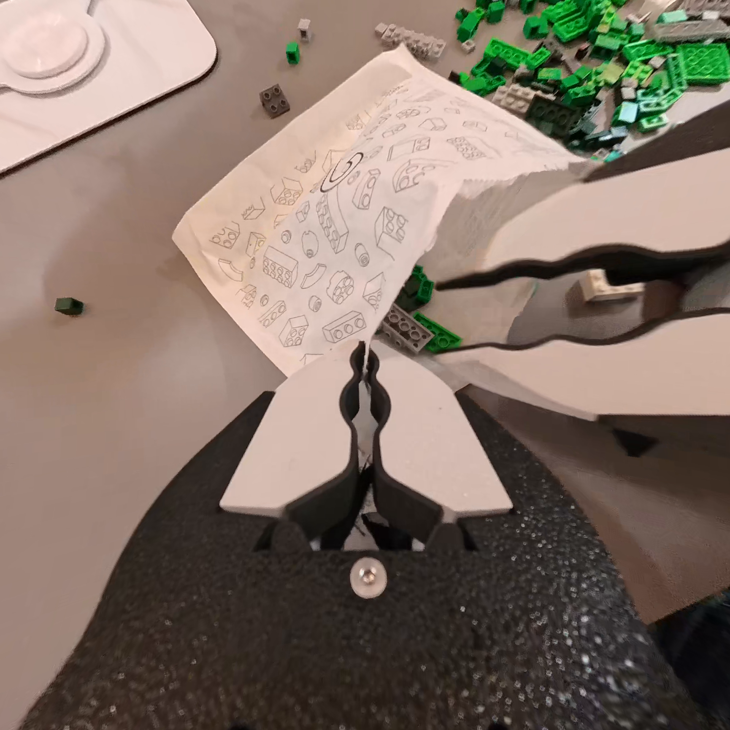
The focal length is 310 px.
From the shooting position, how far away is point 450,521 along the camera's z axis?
0.204 ft

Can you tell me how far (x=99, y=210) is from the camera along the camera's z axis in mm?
214

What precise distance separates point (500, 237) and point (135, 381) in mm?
210

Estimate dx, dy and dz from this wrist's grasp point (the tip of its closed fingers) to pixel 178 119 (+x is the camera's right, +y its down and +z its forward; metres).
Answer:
(-0.140, -0.175, 0.086)

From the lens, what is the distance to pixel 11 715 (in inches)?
5.88

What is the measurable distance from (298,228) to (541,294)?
15.0 cm

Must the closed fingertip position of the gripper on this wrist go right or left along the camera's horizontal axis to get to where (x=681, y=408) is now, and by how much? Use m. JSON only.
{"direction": "right", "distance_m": 0.085}

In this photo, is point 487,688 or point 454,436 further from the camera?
point 454,436

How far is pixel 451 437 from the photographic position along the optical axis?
0.080 m

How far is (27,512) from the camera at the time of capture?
17.1 centimetres

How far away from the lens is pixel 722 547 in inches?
6.17

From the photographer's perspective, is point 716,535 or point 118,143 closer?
point 716,535

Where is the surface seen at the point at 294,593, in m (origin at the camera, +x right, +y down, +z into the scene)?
(-0.011, 0.035, 0.047)

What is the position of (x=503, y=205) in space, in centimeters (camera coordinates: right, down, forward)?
(5.2, -6.0, 11.5)

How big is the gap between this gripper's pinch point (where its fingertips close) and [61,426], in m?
0.189

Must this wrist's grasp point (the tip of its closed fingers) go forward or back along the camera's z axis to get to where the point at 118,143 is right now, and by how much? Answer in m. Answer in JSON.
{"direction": "forward", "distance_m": 0.083}

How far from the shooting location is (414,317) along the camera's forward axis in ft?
0.607

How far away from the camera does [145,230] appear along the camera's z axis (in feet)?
0.688

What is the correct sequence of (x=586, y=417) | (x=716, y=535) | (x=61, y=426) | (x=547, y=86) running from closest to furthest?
(x=586, y=417), (x=716, y=535), (x=61, y=426), (x=547, y=86)

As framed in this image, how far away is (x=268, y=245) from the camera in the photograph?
0.579 ft

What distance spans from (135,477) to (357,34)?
0.355 meters

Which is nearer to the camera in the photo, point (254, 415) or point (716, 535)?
point (254, 415)

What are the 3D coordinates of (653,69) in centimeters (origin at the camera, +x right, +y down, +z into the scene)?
(20.4, -20.9, 21.7)

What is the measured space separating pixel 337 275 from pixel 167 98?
235 mm

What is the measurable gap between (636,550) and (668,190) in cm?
17.0

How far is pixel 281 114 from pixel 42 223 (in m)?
0.185

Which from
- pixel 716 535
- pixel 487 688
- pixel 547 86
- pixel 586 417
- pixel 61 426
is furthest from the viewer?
pixel 547 86
